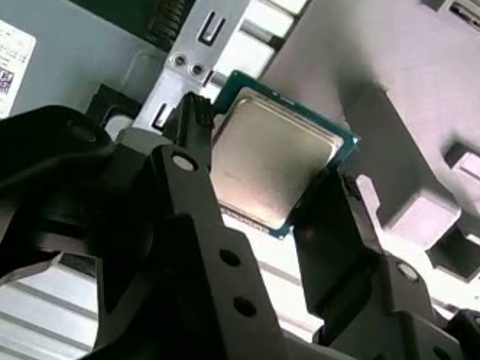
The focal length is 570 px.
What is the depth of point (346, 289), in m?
0.126
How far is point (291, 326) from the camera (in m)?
0.500
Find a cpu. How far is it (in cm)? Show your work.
Position in the image: (269, 158)
Opposite edges: (237, 214), (296, 103)
Span in the image = sqrt((296 - 237)**2 + (214 - 103)**2) = 126 px
Physical span ~ 3.4 cm
Distance from the camera = focal length * physical span / span in the image = 570 * 3.4 / 126 = 15.4 cm
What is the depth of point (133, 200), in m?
0.109
